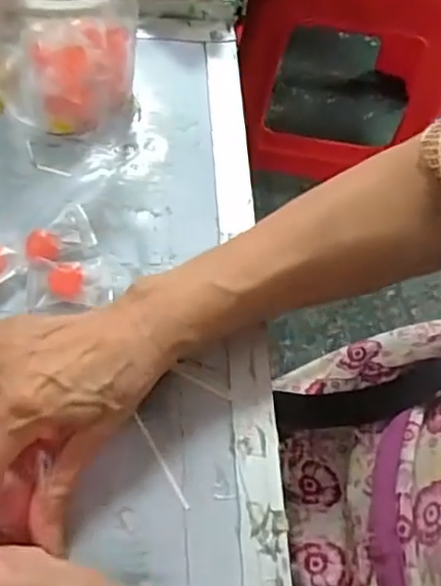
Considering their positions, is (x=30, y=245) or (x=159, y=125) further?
(x=159, y=125)

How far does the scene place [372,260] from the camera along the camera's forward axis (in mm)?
347

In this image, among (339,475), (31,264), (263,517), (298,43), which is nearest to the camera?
(263,517)

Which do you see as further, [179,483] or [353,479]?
[353,479]

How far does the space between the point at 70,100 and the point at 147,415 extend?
21.4 centimetres

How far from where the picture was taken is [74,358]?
1.031 feet

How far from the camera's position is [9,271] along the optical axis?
0.37 m

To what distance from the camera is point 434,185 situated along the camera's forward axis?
33.9 centimetres

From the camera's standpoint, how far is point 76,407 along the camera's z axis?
1.005 ft

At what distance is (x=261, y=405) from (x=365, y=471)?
0.256 feet

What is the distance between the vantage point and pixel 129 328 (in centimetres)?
32.9

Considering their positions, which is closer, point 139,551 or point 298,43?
point 139,551

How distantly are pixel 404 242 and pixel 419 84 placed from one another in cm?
66.0

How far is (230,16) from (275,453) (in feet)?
1.15

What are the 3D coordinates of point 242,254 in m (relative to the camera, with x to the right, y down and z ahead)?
(0.012, -0.022, 0.349)

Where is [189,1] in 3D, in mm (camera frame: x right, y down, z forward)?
(-26, -243, 491)

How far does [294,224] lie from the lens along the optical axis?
351 mm

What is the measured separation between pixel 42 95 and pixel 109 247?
11.3 centimetres

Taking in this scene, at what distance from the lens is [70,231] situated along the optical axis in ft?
1.27

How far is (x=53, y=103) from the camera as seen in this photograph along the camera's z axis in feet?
1.32

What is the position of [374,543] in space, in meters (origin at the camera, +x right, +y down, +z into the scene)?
(0.080, 0.130, 0.347)

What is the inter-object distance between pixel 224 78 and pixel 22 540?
35.4cm

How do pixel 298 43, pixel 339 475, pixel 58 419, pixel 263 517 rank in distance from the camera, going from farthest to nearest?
pixel 298 43 → pixel 339 475 → pixel 263 517 → pixel 58 419
